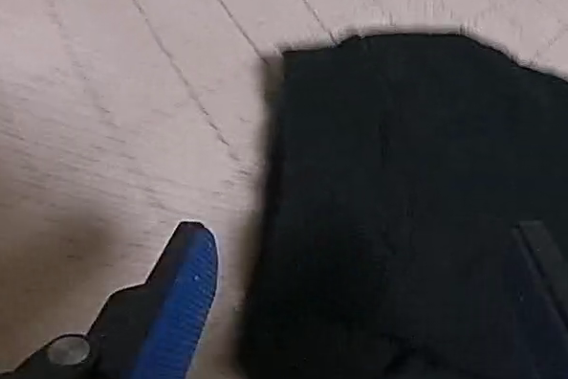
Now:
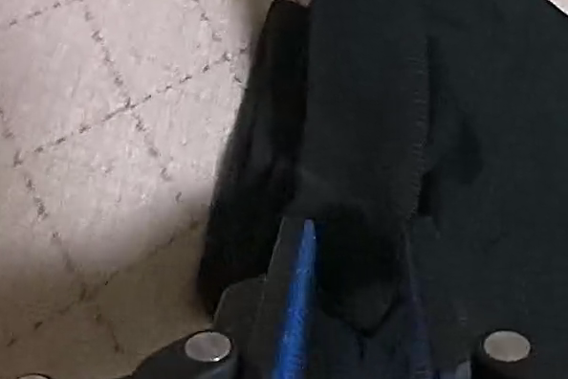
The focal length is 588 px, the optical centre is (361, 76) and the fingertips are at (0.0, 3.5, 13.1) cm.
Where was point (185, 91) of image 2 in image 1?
[214, 205]
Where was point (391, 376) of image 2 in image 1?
out of view
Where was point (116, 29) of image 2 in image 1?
[152, 163]
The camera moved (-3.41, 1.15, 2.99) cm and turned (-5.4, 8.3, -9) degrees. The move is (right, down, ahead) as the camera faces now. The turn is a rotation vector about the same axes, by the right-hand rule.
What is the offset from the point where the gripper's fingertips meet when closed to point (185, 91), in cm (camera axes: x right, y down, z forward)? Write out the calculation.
Match in image 1: (214, 205)
Lens distortion: small
With the camera's turn undone = (214, 205) rotated by (5.4, -8.3, 9) degrees = (108, 121)
Disparity in x = 108 - 185 = -77 px
Pixels from centre = 108 - 361 = -253 px
Depth = (focal length * move right - pixels from centre * move ahead) / disparity = (588 * (-3.41) - (-253) * 2.99) / (-77) = (-2005.08 - (-756.47)) / (-77) = -1248.61 / (-77) = 16.2 cm
Right of the camera: about -5.0 cm
Down from the camera: about 0.4 cm
Offset = (right, down, depth) - fingertips = (-5.0, 0.4, 16.2) - (0.0, 3.5, 13.1) = (-5.0, -3.1, 3.1) cm
Is that point where the fingertips would close? no
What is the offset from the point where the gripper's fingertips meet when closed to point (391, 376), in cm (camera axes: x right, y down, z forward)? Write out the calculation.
Match in image 1: out of view, so can't triangulate
Depth: about 13.6 cm
Right of the camera: about 0.8 cm
Down from the camera: about 7.7 cm
Offset = (right, down, depth) - fingertips = (0.8, 7.7, 13.6) - (0.0, 3.5, 13.1) = (0.8, 4.2, 0.5) cm
Is that point where the fingertips would close? no
